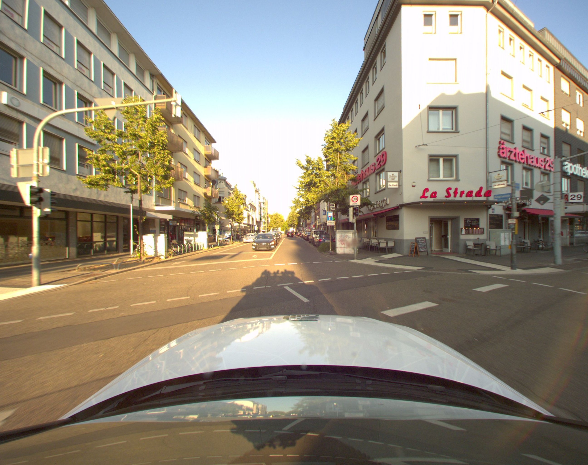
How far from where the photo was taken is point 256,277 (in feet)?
24.2

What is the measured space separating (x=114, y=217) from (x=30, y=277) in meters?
9.17

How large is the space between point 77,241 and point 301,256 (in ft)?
43.4

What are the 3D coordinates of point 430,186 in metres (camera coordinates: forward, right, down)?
(14.00, 8.41, -2.79)

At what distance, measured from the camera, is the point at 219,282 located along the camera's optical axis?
22.6 feet

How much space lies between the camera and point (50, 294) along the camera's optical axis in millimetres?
6039

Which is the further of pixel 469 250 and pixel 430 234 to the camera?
pixel 430 234

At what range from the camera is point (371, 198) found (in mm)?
19464

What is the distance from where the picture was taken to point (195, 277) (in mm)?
7688

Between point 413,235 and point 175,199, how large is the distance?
23527mm

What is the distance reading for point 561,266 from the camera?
9380mm

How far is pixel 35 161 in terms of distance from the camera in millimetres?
6883

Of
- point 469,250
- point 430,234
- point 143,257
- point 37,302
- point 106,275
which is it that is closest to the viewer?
point 37,302

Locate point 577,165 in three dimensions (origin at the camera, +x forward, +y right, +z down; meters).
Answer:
(21.13, 26.88, -6.19)

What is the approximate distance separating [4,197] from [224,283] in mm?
9456

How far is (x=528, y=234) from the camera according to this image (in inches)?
681

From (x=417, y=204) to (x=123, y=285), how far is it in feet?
50.0

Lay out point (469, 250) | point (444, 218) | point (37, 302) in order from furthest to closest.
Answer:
point (444, 218) > point (469, 250) > point (37, 302)

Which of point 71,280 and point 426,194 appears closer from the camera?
point 71,280

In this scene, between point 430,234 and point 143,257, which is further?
point 430,234

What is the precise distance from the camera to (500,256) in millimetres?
12450

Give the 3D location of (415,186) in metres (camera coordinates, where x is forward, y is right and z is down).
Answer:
(13.99, 7.45, -2.81)

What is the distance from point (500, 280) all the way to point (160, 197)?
2494cm
